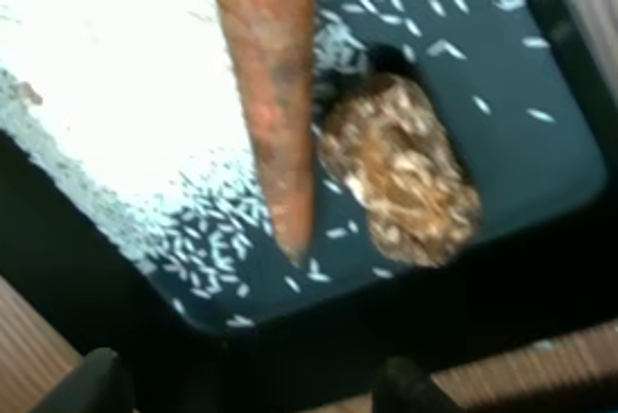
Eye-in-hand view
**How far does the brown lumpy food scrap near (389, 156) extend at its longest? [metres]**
approximately 0.062 m

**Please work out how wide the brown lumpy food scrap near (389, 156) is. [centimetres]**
approximately 3.2 cm

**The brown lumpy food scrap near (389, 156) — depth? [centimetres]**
approximately 22.0 cm

